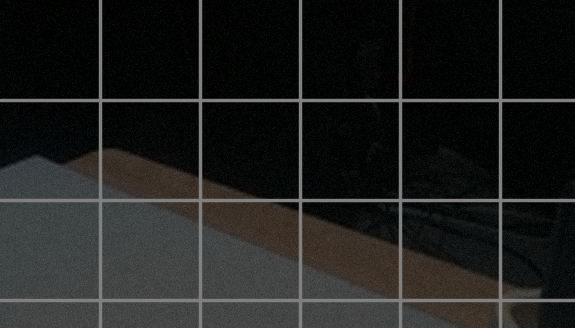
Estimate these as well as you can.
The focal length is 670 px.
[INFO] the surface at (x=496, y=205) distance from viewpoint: 6.8 ft
